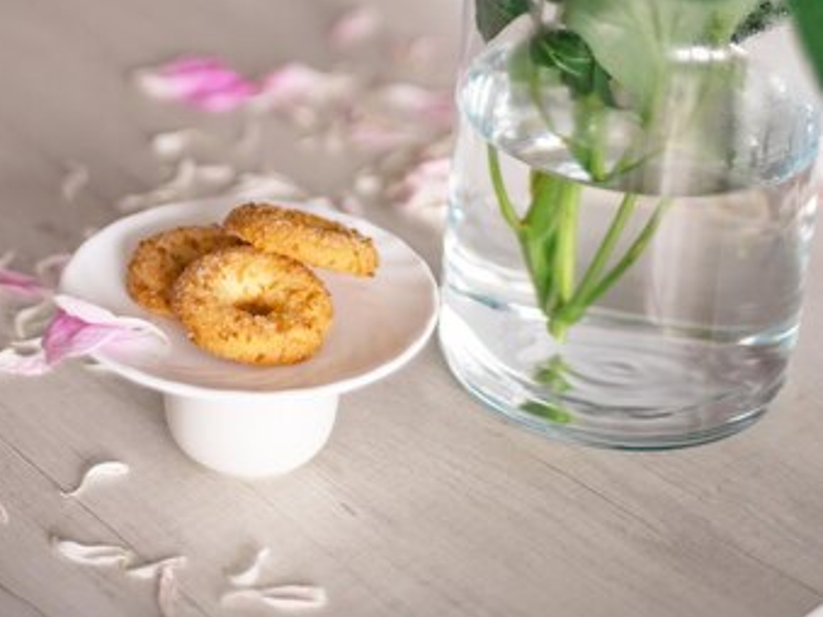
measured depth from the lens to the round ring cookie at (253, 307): 120 cm
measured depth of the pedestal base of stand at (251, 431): 119 cm
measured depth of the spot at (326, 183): 141 cm
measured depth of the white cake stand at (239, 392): 116 cm
